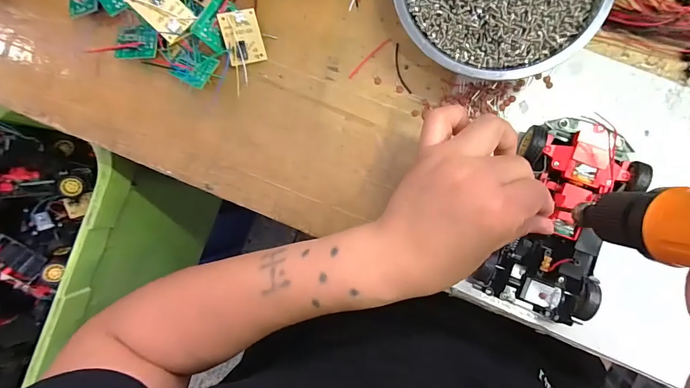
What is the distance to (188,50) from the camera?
0.329 metres

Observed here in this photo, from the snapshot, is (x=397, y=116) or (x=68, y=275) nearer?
(x=397, y=116)

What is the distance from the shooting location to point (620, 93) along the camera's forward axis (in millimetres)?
282

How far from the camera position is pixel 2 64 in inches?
14.55

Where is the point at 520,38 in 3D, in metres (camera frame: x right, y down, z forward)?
(0.119, -0.106, 0.255)

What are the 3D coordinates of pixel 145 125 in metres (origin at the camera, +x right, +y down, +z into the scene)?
(-0.173, -0.060, 0.349)

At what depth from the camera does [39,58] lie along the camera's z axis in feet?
1.193

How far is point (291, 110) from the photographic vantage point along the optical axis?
1.062 feet

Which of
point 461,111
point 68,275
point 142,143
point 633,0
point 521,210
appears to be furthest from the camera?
point 68,275

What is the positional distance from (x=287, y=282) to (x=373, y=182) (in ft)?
0.372

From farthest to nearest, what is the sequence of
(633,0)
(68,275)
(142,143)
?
(68,275)
(142,143)
(633,0)

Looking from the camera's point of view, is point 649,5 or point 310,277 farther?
point 649,5

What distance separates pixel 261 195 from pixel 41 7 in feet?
0.872

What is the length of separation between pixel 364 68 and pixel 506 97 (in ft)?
0.380

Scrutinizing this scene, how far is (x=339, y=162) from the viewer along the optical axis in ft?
1.052

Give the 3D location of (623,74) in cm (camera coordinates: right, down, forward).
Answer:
(21.3, -9.1, 28.2)

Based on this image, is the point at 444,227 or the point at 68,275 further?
the point at 68,275

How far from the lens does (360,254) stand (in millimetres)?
237

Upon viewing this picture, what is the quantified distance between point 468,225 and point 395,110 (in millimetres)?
141

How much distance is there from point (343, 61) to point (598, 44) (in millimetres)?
199

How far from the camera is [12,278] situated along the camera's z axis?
509 mm

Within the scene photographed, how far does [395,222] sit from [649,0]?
26.3 centimetres

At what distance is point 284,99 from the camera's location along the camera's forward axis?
32.5cm
